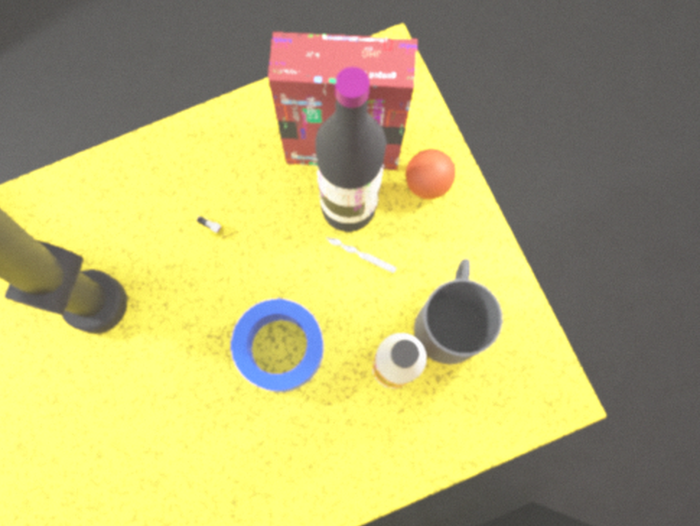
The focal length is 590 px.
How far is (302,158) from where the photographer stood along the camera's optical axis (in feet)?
2.684

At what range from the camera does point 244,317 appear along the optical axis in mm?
732

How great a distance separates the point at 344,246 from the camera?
800mm

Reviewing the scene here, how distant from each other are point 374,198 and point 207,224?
233mm

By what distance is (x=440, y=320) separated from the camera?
30.68 inches

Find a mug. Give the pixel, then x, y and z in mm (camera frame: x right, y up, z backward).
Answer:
[458, 318], at (141, -74, -780)

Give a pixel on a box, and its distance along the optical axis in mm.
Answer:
[313, 87], 650 mm

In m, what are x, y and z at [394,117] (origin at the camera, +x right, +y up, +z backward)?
(0.051, 0.166, -0.701)

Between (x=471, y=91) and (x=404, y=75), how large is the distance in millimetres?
982

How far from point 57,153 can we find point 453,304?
119.1cm

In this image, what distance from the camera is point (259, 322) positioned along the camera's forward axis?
2.445ft

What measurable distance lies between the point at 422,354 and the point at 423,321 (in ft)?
0.161

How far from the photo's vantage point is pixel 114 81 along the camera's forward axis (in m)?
1.562

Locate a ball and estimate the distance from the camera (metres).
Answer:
(430, 174), 0.770 metres

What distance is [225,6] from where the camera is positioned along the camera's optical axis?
1.625m

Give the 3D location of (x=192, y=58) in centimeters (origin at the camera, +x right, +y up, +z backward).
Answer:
(-41.6, 53.5, -158.2)

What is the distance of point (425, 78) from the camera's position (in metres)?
0.878
